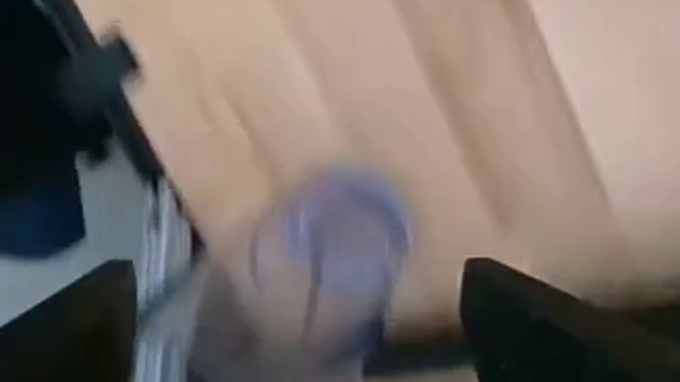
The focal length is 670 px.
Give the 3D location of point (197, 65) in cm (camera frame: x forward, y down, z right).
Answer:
(30.9, -5.9, -6.7)

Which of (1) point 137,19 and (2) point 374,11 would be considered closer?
(2) point 374,11

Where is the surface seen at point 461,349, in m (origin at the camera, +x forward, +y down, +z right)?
(0.306, 0.069, 0.052)

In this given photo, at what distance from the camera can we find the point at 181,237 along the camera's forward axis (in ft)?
1.105

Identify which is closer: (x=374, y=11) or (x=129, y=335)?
(x=129, y=335)

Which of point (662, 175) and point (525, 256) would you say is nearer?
point (662, 175)

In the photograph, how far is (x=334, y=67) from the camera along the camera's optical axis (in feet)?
0.932

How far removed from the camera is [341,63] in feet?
0.925

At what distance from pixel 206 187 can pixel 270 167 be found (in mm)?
42

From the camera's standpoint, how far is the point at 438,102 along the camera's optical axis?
27.5 cm

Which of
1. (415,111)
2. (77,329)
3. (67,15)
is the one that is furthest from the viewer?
(67,15)

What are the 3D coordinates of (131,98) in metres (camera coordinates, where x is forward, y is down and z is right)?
(0.332, -0.047, -0.107)

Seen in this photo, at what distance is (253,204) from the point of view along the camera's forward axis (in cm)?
33.2

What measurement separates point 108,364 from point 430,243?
23.1cm

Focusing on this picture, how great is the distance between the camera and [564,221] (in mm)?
277

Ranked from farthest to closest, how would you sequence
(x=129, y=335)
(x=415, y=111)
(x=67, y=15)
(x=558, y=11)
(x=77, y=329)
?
1. (x=67, y=15)
2. (x=415, y=111)
3. (x=558, y=11)
4. (x=129, y=335)
5. (x=77, y=329)

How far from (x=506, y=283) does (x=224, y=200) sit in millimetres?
253

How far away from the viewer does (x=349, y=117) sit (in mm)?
292

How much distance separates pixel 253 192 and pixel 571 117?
0.483 feet

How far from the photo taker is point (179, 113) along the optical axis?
12.80 inches

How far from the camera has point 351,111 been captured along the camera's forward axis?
0.290 m

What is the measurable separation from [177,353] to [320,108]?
132mm
